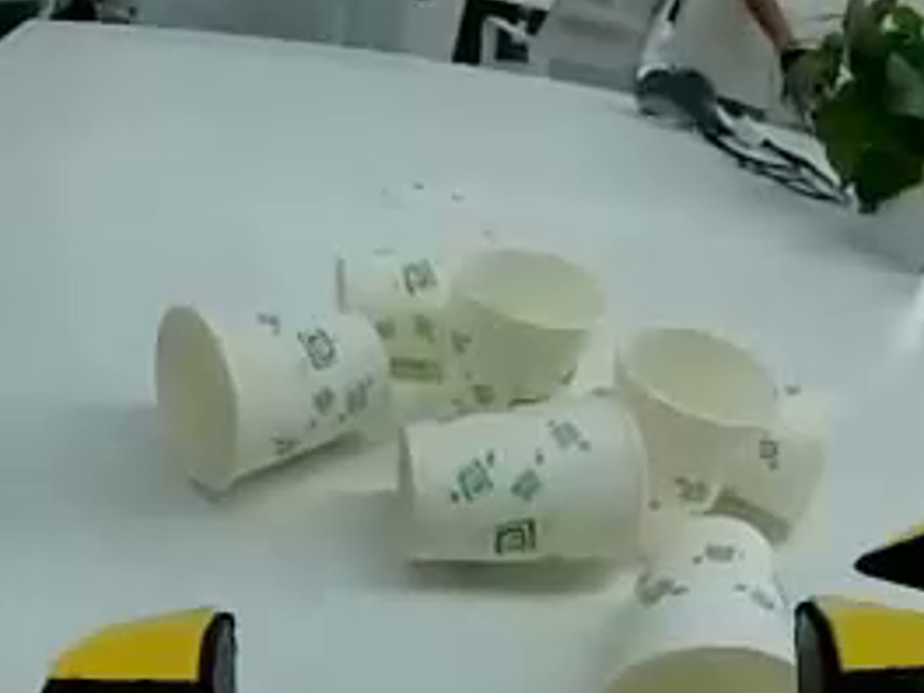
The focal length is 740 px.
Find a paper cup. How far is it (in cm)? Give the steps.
Pixel: (257, 393)
Edge pixels: (273, 313), (273, 463)
Span in the image = 463 - 313 = 150 px
Actual span ≈ 5.9 cm
Distance from the camera = focal length × actual span / span in the image = 740 × 5.9 / 150 = 29.1 cm
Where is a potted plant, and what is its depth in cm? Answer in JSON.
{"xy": [908, 113], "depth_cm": 75.7}
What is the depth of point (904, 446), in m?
0.440
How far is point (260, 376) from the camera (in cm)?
26.7
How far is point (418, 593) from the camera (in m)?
0.262
